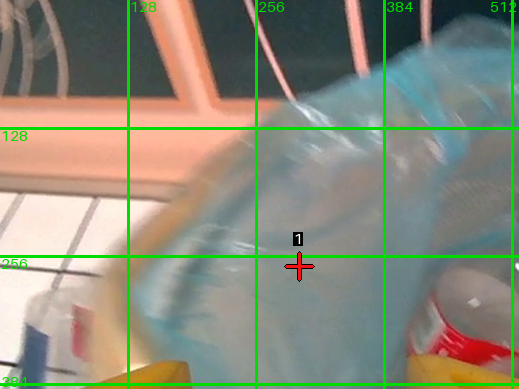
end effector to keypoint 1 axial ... 11.3 cm
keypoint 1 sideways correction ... right 0.3 cm
